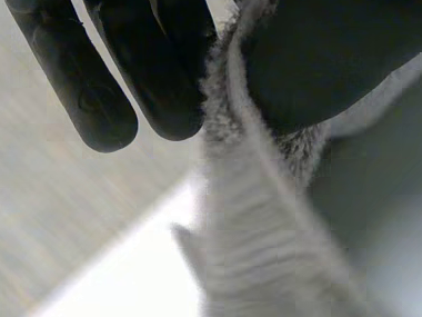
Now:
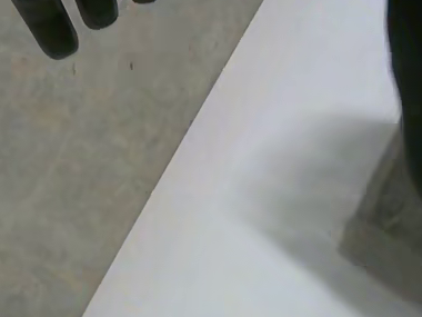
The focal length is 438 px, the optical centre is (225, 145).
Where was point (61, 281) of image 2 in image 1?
[15, 291]
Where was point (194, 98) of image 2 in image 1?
[186, 169]
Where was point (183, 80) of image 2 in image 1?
[182, 151]
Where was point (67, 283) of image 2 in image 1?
[20, 294]
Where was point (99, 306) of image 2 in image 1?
out of view
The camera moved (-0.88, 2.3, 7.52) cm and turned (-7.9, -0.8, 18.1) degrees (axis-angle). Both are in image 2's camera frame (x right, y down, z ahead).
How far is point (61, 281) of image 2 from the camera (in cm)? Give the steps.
Same point in image 1: (15, 291)
Lens distortion: small
Corrected for the turn = (15, 291) rotated by (7.9, 0.8, -18.1) degrees = (75, 280)
Disparity in x = 75 - 61 = 14 px
Pixels from centre = 75 - 225 = -150 px
Depth = (focal length * move right - pixels from centre * move ahead) / disparity = (438 * (-0.88) - (-150) * 7.52) / 14 = (-385.44 - (-1128)) / 14 = 742.56 / 14 = 53.0 cm
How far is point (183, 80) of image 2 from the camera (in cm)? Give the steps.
Same point in image 1: (182, 151)
Lens distortion: small
Corrected for the turn = (182, 151) rotated by (7.9, 0.8, -18.1) degrees = (182, 104)
Disparity in y = 104 - 80 = 24 px
Pixels from centre = 104 - 145 = -41 px
Depth = (focal length * move down - pixels from centre * move ahead) / disparity = (438 * 2.3 - (-41) * 7.52) / 24 = (1007.4 - (-308.32)) / 24 = 1315.72 / 24 = 54.8 cm
